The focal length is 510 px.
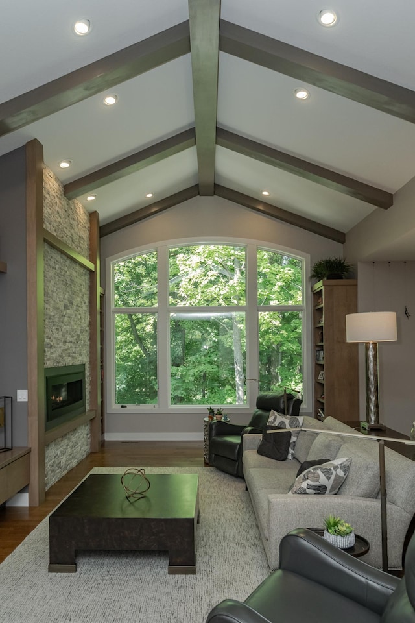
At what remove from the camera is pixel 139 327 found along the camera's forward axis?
8461 millimetres

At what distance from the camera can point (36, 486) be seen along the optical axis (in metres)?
4.87

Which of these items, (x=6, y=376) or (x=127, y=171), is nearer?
(x=6, y=376)

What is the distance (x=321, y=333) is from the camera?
7953 millimetres

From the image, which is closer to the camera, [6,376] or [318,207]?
[6,376]

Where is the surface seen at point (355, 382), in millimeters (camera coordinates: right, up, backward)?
(2098, -1010, -7266)

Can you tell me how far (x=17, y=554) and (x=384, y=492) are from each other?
8.60 feet

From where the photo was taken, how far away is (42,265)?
5141mm

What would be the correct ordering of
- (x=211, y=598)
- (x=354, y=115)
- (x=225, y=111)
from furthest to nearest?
(x=225, y=111), (x=354, y=115), (x=211, y=598)

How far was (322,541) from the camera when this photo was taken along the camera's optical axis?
7.68 feet

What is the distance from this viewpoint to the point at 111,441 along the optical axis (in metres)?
8.11

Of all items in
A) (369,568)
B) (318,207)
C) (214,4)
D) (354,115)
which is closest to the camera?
(369,568)

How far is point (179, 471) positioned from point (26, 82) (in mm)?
4378

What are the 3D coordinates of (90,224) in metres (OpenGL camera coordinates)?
(-1.72, 1.28, -7.52)

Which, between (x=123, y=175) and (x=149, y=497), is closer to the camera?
(x=149, y=497)

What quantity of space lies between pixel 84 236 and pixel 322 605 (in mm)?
6032

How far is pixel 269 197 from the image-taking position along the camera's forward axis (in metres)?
7.78

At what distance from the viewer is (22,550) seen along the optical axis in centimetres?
378

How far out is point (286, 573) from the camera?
2.31m

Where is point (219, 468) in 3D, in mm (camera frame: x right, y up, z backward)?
(142, -1861, -6047)

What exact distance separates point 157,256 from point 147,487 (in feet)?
16.2

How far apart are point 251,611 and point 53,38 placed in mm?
3775

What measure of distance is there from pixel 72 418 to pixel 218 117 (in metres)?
3.98
